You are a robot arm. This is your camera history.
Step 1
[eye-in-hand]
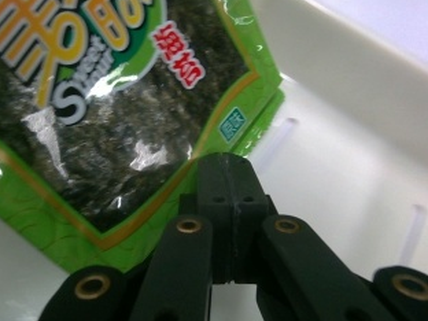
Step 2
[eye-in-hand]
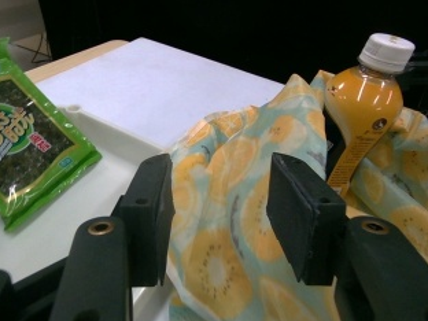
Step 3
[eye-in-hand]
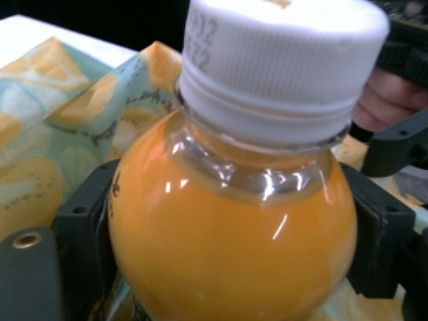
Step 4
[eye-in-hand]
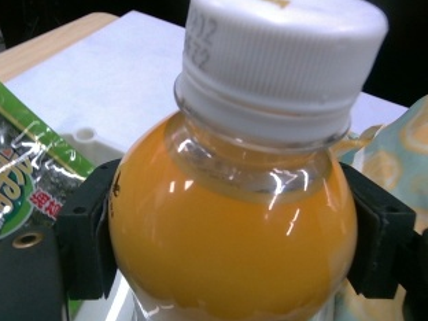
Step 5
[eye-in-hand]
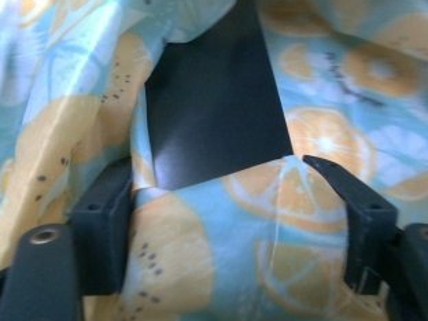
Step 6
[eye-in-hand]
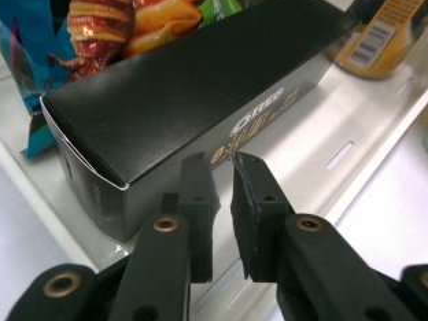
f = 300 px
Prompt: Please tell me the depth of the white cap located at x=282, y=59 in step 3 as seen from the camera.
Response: ~47 mm

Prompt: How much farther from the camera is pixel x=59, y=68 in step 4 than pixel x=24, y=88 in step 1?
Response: 254 mm

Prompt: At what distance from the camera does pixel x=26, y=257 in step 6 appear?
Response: ~126 mm

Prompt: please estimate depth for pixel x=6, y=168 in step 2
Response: ~239 mm

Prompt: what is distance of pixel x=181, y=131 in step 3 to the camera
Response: ~65 mm

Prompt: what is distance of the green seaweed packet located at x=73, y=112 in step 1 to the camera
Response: ~73 mm

